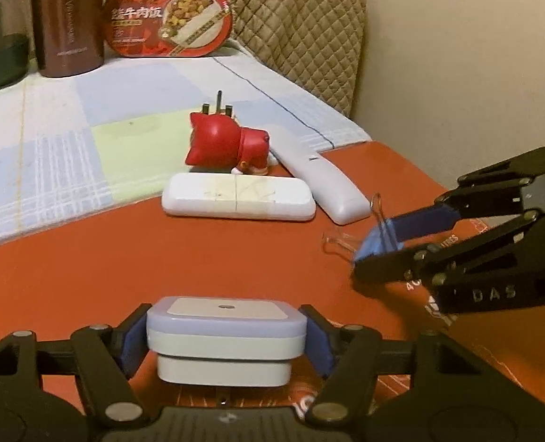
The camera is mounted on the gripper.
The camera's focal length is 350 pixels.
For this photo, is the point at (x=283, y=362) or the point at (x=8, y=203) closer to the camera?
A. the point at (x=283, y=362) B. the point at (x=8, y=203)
A
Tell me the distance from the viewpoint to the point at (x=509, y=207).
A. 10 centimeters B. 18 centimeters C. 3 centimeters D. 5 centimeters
B
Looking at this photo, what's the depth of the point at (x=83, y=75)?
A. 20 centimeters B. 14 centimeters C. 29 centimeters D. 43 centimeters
D
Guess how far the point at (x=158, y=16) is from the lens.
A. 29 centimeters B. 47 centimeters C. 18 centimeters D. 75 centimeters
B
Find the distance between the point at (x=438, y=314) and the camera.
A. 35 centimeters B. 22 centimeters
B
